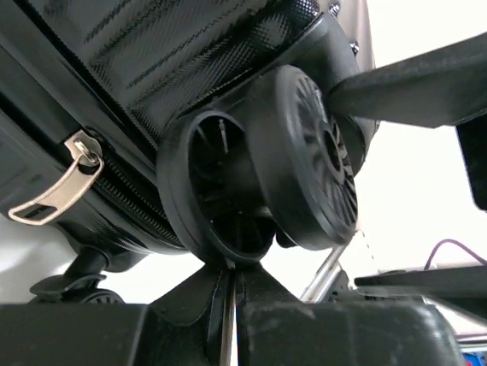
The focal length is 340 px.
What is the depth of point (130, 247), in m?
0.206
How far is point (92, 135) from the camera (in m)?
0.149
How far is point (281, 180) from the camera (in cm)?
9.8
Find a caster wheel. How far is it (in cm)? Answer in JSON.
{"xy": [225, 234], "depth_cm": 11.0}
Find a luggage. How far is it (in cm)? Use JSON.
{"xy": [85, 85], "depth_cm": 13.7}
